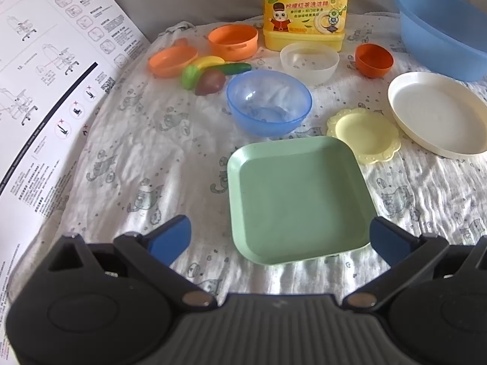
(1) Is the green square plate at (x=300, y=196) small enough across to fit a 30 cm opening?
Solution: yes
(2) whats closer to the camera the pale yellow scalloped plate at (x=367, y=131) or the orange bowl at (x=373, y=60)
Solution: The closer one is the pale yellow scalloped plate.
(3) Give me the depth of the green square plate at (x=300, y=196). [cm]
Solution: The camera is 29.1 cm from the green square plate at (x=300, y=196).
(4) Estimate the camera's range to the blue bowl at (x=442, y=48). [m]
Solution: 0.400 m from the camera.
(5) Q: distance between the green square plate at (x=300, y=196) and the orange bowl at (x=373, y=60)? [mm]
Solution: It comes to 291 mm.
